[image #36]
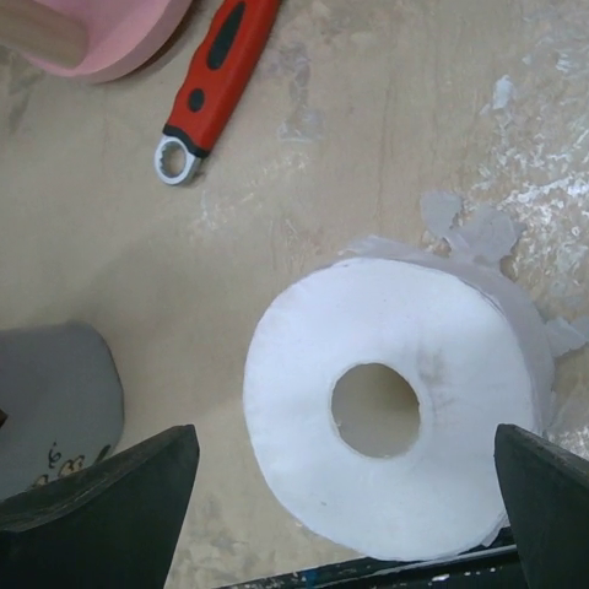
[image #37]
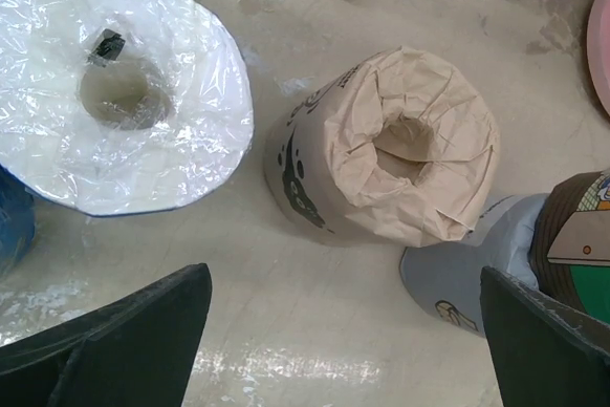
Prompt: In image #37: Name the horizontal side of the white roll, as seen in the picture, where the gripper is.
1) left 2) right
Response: 2

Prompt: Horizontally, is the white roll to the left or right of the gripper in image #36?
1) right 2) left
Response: 1

